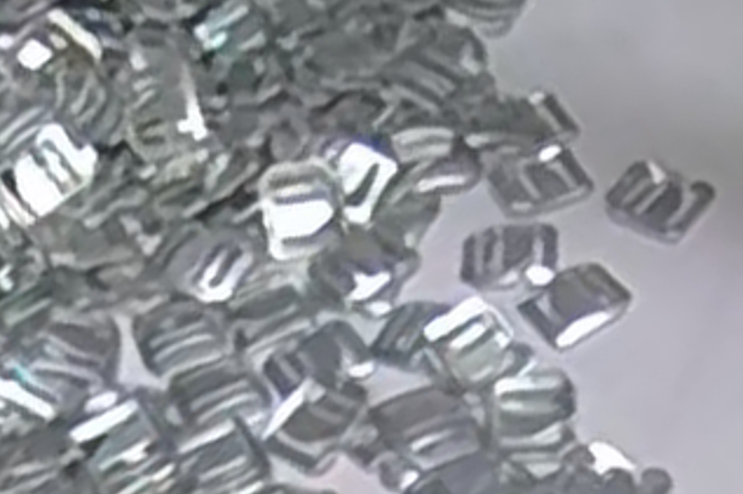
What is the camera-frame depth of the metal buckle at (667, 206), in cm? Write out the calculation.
Edges: (613, 182), (701, 217)
Real size across the view ≈ 3.5 cm
Apparent size = sqrt((701 - 613)^2 + (217 - 182)^2) = 95 px
Focal length ≈ 1780 px
Distance from the camera = focal length * real size / apparent size = 1780 * 3.5 / 95 = 65.6 cm
